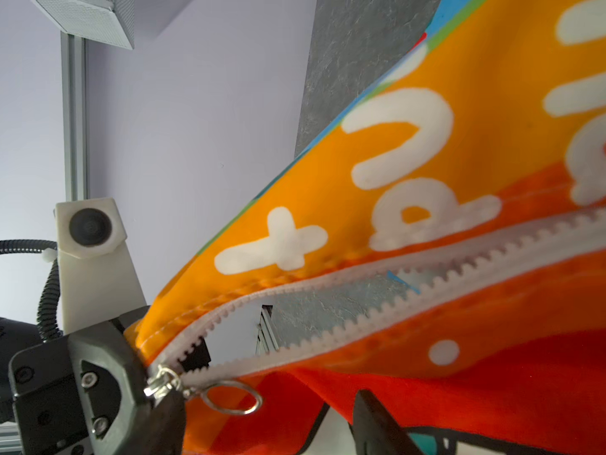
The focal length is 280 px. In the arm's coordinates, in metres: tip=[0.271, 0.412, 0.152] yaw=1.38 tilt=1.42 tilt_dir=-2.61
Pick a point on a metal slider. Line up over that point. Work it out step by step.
Metal slider: at (161, 384)
Spot straight below the gripper: (409, 399)
Gap right in the image ≈ -0.015 m
Gap up in the image ≈ 0.006 m
Image right, in the arm's axes = (cos(yaw), sin(yaw)) = (cos(1.38), sin(1.38)) = (0.190, 0.982)
Image up, in the arm's axes = (-sin(yaw), cos(yaw)) = (-0.982, 0.190)
Move = gap right × image right + gap up × image up = -0.015 × (0.190, 0.982) + 0.006 × (-0.982, 0.190) = (-0.009, -0.014) m
Target = tip + move = (0.271, 0.412) + (-0.009, -0.014) = (0.262, 0.398) m
Distance to move = √((-0.009)² + (-0.014)²) = 0.017 m
Already lined up (within 0.02 m)? 0.017 < 0.02, so yes
